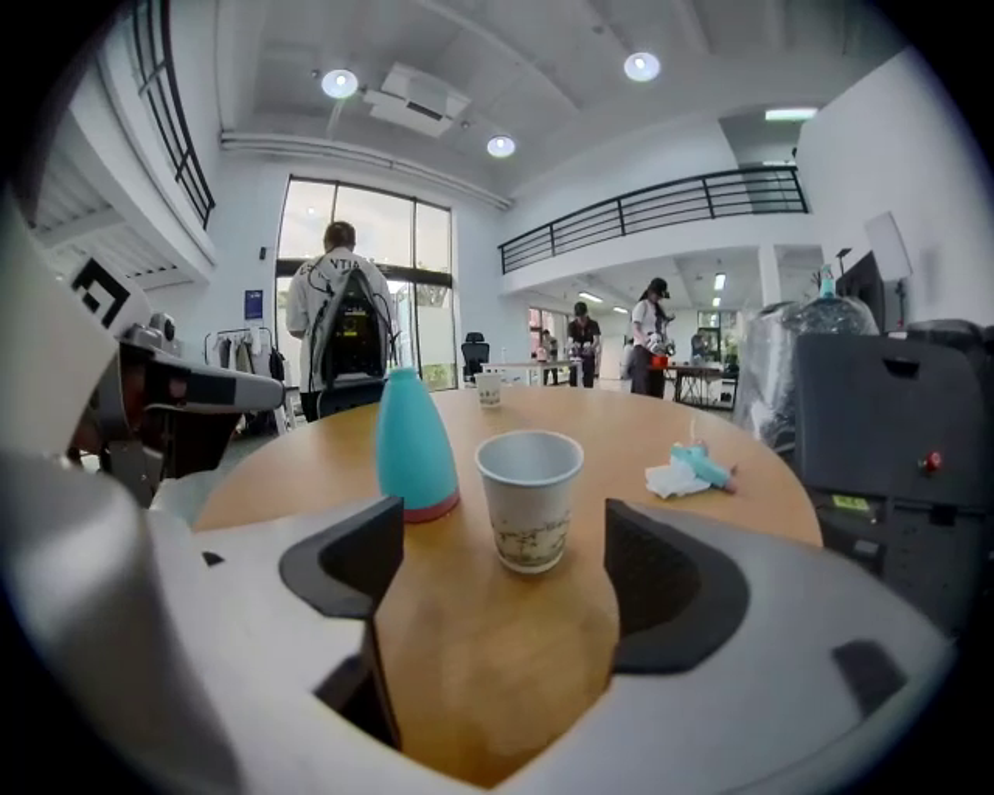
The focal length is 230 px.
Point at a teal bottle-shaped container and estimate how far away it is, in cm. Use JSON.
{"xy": [415, 446], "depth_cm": 19.4}
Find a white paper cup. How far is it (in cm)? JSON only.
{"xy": [528, 502], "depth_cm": 12.0}
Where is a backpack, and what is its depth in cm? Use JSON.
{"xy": [340, 333], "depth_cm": 82.3}
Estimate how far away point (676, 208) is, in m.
2.496
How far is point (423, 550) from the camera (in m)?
0.163
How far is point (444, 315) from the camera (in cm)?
492.0
